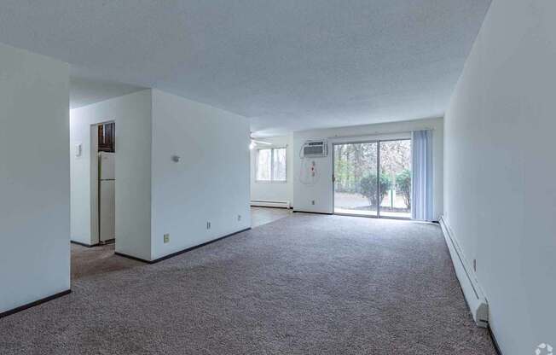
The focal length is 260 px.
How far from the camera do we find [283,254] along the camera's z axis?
147 inches

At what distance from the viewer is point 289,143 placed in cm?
826

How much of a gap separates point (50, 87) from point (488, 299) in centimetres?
418

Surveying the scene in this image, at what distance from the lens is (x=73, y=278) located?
295 cm

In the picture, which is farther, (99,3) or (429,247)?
(429,247)

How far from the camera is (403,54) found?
2.55 metres

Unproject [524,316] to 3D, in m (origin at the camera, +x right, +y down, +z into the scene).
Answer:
(1.21, 0.68, 1.30)

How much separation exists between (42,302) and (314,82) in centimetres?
361

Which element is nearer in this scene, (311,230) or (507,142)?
(507,142)

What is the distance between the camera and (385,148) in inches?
252

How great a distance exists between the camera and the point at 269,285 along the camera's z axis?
2.73m

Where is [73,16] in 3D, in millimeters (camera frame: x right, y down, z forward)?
(-1457, -1147, 1891)

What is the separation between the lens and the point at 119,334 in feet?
6.27

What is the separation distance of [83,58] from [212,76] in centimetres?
123

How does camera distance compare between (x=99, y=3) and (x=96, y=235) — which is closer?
(x=99, y=3)

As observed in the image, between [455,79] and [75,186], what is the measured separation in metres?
5.77

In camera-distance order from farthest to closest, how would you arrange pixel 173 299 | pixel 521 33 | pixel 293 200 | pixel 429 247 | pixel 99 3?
pixel 293 200 → pixel 429 247 → pixel 173 299 → pixel 99 3 → pixel 521 33

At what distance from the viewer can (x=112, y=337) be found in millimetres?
1883

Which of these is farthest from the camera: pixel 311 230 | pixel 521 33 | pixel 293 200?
pixel 293 200

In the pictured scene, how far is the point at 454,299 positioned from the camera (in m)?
2.38

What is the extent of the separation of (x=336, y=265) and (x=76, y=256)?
3562 millimetres

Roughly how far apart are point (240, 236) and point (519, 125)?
4127 millimetres

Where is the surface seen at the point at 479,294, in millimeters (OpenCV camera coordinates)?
(1590, 925, 2090)
